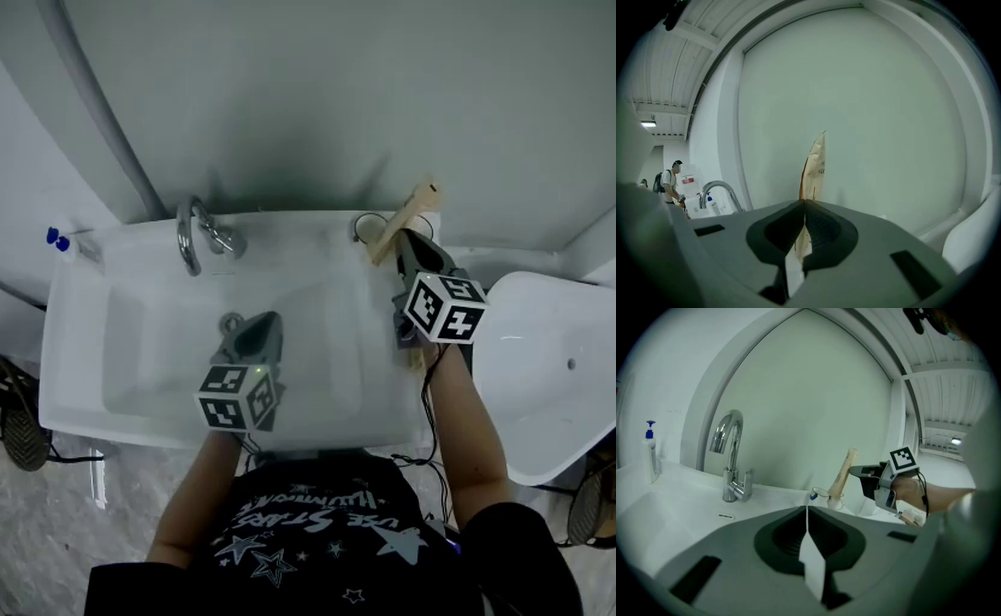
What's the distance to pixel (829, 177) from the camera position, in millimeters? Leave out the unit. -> 368
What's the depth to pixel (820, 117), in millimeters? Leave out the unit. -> 371
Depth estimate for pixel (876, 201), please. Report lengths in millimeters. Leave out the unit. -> 305
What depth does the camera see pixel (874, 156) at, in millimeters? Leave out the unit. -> 308
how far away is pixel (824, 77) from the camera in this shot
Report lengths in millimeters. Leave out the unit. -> 354
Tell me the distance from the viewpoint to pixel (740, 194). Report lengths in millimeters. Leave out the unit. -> 509
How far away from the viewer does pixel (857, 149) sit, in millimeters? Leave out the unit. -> 328
